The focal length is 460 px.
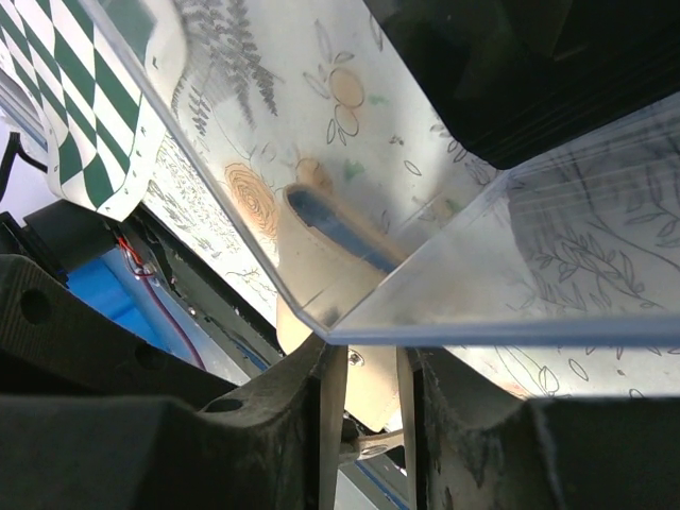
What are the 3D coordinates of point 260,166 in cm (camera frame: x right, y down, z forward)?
(-3.2, -3.6, 19.1)

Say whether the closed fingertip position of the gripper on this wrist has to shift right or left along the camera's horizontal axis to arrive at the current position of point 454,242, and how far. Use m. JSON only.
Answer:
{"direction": "right", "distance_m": 0.023}

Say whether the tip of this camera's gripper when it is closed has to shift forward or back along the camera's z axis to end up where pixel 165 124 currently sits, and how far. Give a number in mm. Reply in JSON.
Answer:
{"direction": "forward", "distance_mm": 89}

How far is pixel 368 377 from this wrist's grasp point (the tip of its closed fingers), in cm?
5.8

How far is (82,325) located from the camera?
11.1 cm

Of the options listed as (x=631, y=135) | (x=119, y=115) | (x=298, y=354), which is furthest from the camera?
(x=119, y=115)

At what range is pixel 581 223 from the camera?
0.316ft

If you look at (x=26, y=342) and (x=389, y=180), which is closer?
(x=26, y=342)

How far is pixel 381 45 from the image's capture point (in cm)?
11.0

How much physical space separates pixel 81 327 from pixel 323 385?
0.060m

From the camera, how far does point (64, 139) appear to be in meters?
0.418

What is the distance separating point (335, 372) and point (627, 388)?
7.5cm

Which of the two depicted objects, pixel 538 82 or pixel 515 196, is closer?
pixel 538 82

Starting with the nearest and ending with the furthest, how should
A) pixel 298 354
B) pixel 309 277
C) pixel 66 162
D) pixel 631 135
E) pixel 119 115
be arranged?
pixel 631 135
pixel 298 354
pixel 309 277
pixel 119 115
pixel 66 162

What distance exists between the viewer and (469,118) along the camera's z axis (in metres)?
0.102

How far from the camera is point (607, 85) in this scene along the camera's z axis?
0.251 feet

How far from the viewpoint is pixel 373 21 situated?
0.108m

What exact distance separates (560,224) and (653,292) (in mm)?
24

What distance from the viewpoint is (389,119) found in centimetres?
12.2

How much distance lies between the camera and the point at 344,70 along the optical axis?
0.409 feet

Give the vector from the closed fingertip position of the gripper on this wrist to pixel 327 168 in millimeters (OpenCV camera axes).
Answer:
(-14, -49, 8)

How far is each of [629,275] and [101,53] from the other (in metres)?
0.262

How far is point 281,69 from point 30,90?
39.5cm

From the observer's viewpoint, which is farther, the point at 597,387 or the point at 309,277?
the point at 309,277

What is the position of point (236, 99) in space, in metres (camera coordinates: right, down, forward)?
(-0.038, -0.058, 0.175)

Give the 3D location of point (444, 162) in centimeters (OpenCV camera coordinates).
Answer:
(2.7, -2.4, 11.6)

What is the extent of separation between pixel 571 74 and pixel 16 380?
12.4cm
